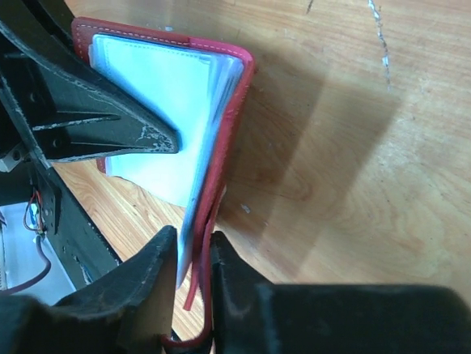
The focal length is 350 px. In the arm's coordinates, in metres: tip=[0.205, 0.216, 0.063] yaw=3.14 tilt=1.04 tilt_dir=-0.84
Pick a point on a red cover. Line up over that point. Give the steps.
Red cover: pixel (86, 26)
Going straight down, the gripper lands at: (192, 234)
Error right in the image ≈ -0.056 m
Error up in the image ≈ 0.094 m
Image right, in the arm's axes = (cos(yaw), sin(yaw)) = (cos(3.14), sin(3.14)) = (-1.000, 0.002)
Image up, in the arm's axes = (-sin(yaw), cos(yaw)) = (-0.002, -1.000)
Move = error right × image right + error up × image up = -0.056 × (-1.000, 0.002) + 0.094 × (-0.002, -1.000) = (0.056, -0.094) m
Target = tip + move = (0.205, 0.216) + (0.056, -0.094) = (0.261, 0.122) m
Length of the move = √(0.056² + (-0.094)²) = 0.109 m
Lined up before moving (within 0.02 m)? 0.109 ≥ 0.02, so no
